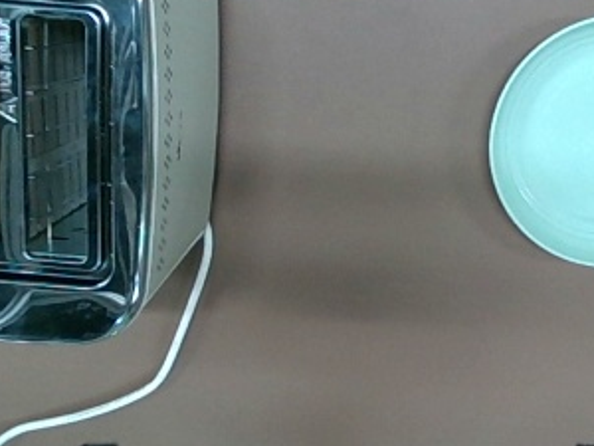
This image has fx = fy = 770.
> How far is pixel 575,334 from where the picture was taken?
Approx. 63.1 centimetres.
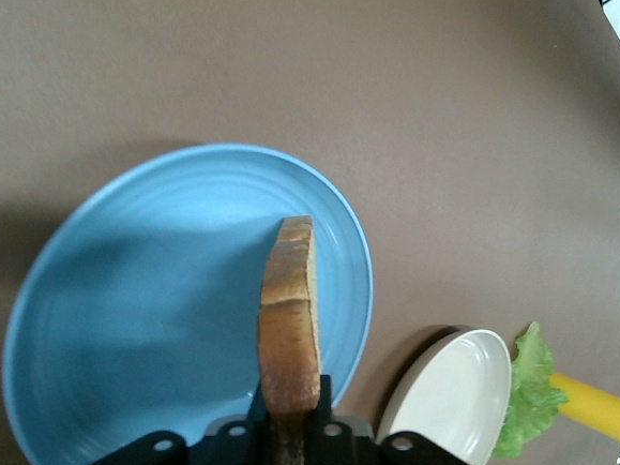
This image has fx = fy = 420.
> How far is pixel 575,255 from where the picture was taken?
Approx. 56.4 centimetres.
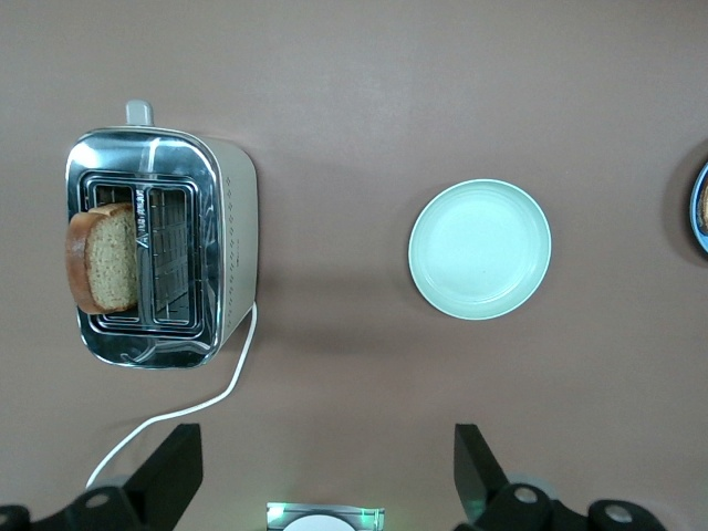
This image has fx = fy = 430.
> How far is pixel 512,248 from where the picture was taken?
Approx. 61.1 centimetres.
